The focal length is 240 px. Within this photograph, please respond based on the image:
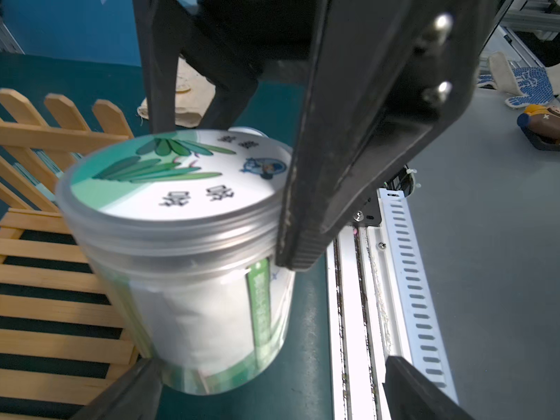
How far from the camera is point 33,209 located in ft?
0.972

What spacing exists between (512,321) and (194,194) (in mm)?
394

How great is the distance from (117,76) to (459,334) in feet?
2.263

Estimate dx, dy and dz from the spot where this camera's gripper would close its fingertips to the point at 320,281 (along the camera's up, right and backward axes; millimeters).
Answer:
(-26, 53, -197)

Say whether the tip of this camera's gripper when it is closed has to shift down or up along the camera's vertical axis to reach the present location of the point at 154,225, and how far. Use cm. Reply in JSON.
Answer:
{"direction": "up", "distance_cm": 5.4}

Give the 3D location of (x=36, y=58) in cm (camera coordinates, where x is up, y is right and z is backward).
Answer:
(29.1, -50.1, -49.0)

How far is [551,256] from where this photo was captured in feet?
1.114

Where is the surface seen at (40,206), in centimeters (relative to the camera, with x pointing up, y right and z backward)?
(0.4, -28.8, -27.2)

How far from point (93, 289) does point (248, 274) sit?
0.860 ft

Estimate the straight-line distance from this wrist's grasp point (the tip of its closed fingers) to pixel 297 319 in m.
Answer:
0.180

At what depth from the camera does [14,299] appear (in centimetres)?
22.7

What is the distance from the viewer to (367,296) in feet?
0.924

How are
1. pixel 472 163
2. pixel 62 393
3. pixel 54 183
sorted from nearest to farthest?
1. pixel 62 393
2. pixel 54 183
3. pixel 472 163

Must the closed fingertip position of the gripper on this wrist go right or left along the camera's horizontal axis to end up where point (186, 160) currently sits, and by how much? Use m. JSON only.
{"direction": "left", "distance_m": 0.029}

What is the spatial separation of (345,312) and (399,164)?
0.227m

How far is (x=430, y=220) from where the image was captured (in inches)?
13.97

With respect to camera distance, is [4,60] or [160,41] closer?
[160,41]

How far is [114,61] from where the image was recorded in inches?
20.61

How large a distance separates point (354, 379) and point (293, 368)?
6.3 centimetres

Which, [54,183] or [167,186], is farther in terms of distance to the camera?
[54,183]

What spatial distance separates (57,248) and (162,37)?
0.284m

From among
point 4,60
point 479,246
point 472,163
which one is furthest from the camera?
point 4,60

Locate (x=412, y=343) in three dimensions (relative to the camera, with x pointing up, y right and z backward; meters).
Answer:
(-0.139, 0.146, -0.256)

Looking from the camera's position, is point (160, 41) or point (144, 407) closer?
point (144, 407)

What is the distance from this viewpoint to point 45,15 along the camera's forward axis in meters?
0.473

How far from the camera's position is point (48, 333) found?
0.723 feet

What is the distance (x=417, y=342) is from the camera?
257 mm
